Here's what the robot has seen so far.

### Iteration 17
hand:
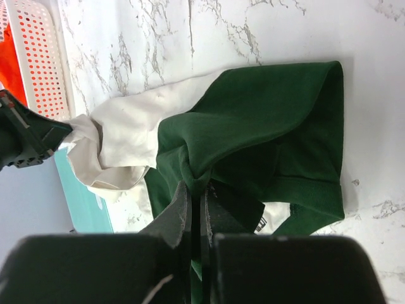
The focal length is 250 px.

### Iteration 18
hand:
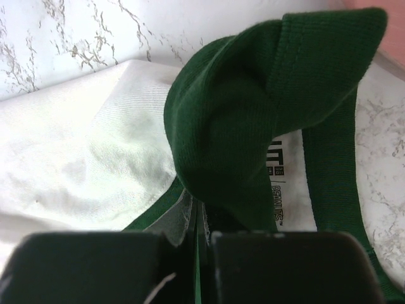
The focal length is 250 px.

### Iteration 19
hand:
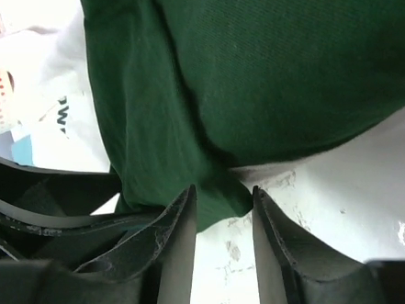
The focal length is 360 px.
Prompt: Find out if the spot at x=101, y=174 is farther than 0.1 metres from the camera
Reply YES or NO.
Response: YES

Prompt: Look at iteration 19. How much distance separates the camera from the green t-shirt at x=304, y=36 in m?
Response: 0.088

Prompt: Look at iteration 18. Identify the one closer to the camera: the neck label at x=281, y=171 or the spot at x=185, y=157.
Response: spot at x=185, y=157

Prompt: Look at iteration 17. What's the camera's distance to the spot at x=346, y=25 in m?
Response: 0.177

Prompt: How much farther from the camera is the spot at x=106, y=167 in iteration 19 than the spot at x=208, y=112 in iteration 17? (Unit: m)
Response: 0.092

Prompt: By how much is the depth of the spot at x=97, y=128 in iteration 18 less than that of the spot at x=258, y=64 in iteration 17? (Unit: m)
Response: 0.083

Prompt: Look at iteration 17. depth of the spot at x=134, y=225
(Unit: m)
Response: 0.480

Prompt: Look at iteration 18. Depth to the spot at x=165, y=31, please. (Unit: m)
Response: 0.135

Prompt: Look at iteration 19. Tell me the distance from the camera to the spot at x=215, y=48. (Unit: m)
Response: 0.120

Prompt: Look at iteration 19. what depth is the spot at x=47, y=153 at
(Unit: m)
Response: 0.537

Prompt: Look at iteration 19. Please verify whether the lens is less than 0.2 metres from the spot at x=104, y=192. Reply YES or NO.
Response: NO

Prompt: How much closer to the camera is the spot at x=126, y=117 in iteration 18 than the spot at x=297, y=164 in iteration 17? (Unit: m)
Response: 0.075

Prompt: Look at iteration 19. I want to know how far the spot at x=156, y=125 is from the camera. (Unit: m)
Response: 0.179

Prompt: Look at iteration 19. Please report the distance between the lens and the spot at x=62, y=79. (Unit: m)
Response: 0.387

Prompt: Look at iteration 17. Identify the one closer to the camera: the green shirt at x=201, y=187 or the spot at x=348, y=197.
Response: green shirt at x=201, y=187

